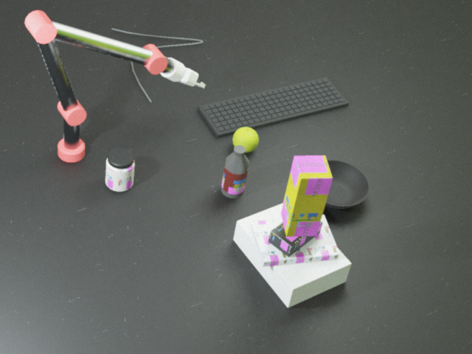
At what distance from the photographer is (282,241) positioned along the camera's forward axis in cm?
219.9

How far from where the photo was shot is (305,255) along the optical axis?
222.3cm

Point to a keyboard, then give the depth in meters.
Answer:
[272, 106], 2.713 meters

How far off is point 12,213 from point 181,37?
2.891 ft

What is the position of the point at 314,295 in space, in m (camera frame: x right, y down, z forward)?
(0.188, 0.283, 2.249)

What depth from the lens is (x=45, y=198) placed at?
2.36 metres

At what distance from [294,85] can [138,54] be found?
2.075 ft

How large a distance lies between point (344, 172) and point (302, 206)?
1.430ft

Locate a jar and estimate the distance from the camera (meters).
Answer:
[119, 169], 2.358 meters

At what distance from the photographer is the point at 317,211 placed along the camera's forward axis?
7.074 feet

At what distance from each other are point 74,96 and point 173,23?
2.371 feet

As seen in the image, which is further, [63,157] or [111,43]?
[63,157]

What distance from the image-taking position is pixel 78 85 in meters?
2.69

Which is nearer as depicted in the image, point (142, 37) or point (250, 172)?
point (250, 172)

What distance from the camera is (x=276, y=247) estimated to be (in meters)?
2.22

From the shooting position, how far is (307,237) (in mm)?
2235

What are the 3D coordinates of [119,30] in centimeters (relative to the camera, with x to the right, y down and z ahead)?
(-36.0, -45.1, 289.9)

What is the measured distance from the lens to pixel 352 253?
7.765ft

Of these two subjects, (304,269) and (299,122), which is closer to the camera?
(304,269)
